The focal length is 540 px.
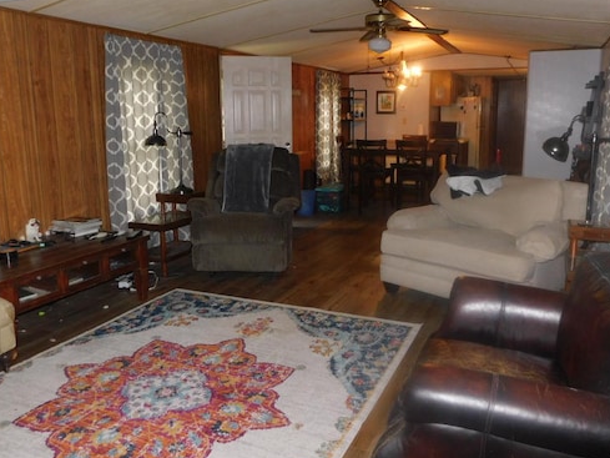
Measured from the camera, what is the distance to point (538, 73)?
6300 millimetres

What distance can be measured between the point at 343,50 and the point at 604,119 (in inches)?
153

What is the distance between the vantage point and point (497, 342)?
2.18m

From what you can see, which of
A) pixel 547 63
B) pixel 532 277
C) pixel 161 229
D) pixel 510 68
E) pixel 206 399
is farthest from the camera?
pixel 510 68

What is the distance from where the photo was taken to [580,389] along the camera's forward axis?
1.56 metres

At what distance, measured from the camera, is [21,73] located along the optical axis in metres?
3.88

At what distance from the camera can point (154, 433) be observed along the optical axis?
7.60 feet

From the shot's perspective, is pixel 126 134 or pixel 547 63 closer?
pixel 126 134

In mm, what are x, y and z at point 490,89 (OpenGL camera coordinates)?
(3918, 2948, -11259)

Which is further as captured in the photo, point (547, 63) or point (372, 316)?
point (547, 63)

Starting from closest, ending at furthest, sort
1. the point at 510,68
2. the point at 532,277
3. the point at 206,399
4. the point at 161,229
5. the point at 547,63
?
the point at 206,399 → the point at 532,277 → the point at 161,229 → the point at 547,63 → the point at 510,68

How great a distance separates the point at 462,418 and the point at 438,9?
4.31 m

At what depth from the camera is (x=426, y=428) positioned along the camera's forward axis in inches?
59.8

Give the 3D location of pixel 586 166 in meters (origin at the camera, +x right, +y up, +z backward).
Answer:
(2.72, 0.60, -5.18)

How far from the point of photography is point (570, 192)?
3.63 metres

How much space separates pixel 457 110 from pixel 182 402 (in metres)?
9.41

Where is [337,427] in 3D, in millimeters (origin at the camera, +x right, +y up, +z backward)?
(140, -856, -2362)

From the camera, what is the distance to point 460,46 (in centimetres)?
764

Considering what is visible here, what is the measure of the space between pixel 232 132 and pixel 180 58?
113cm

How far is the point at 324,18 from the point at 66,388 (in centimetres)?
419

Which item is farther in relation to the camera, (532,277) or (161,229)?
(161,229)

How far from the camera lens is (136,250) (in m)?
3.87

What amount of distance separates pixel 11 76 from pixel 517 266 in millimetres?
3647
